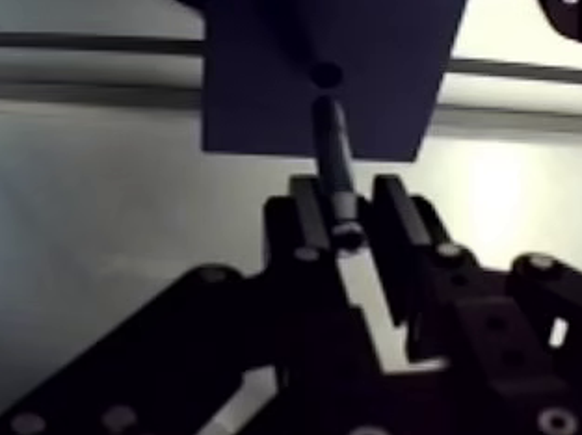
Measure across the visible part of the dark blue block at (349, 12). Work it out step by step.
True size ≈ 7.3 cm
Opposite edges: (207, 6), (460, 18)
Apparent size = √((460 − 207)² + (18 − 6)²) = 253 px
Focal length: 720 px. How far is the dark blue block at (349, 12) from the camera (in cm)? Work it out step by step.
Distance = focal length × true size ÷ apparent size = 720 × 7.3 ÷ 253 = 20.8 cm
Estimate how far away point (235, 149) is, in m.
0.24
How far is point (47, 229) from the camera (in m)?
0.38
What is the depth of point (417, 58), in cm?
20.8
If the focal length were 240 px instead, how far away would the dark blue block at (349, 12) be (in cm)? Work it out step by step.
Distance = focal length × true size ÷ apparent size = 240 × 7.3 ÷ 253 = 6.9 cm
